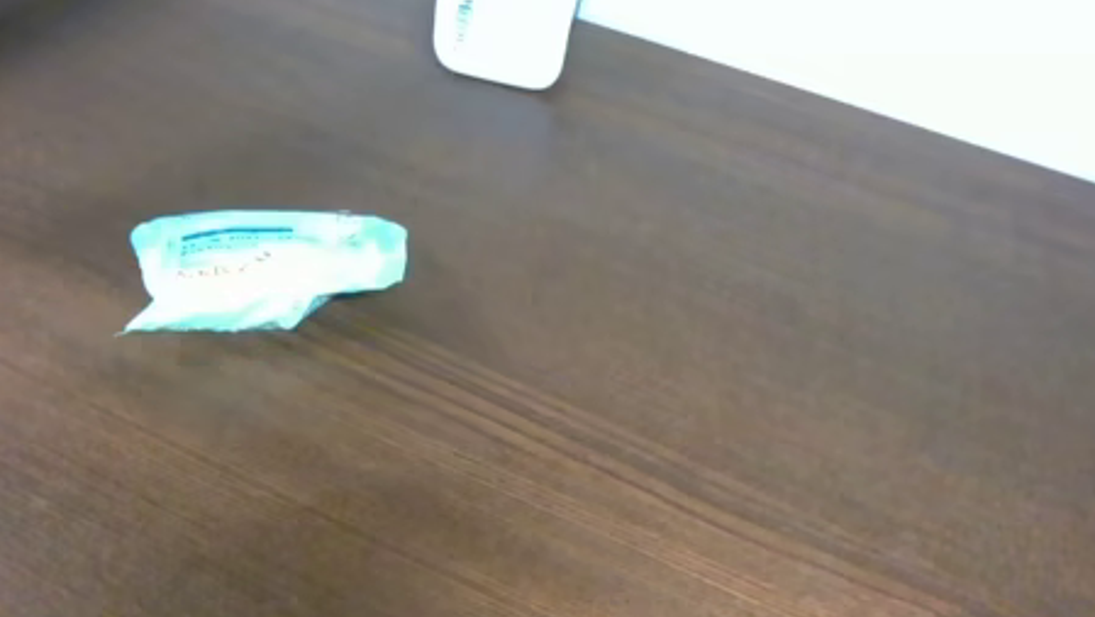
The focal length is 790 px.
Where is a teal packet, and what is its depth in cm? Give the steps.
Location: (242, 267)
Edges: (142, 270), (403, 270)
Size in pixels = 403 - 142 = 261 px
True size ~ 11.4 cm
Distance = focal length * true size / size in pixels = 790 * 11.4 / 261 = 34.5 cm
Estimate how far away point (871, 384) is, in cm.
40.4
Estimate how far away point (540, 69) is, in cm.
53.7
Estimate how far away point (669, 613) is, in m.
0.306
